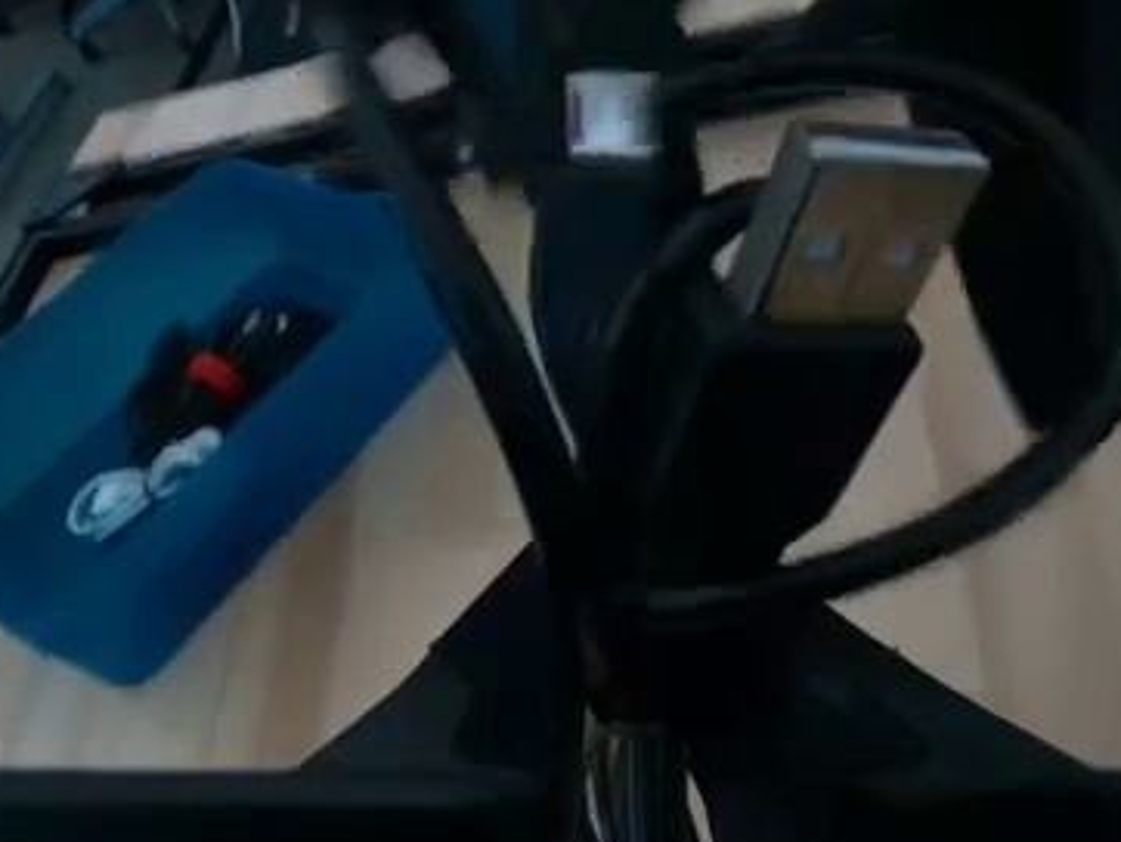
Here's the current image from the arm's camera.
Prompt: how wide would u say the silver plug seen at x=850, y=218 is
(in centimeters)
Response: 1.4 cm

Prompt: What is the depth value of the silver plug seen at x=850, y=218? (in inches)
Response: 2.8 in

